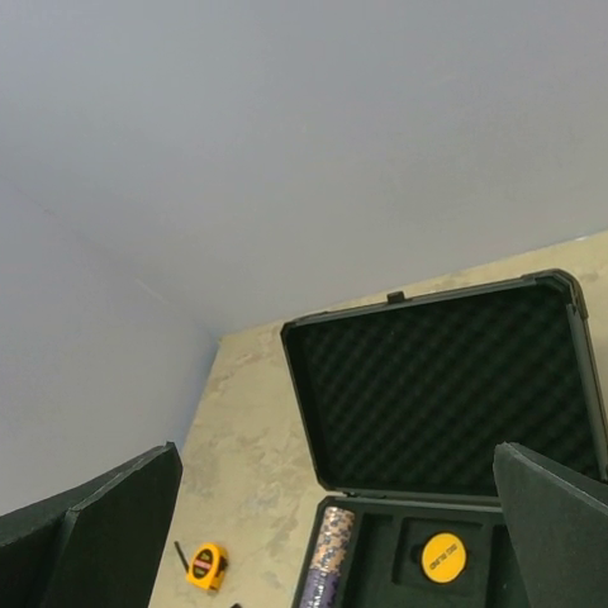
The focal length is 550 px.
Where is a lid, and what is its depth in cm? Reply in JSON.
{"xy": [445, 374], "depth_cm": 55.9}
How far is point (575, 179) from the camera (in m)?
0.662
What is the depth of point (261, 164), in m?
0.747
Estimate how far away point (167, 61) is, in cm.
65.4
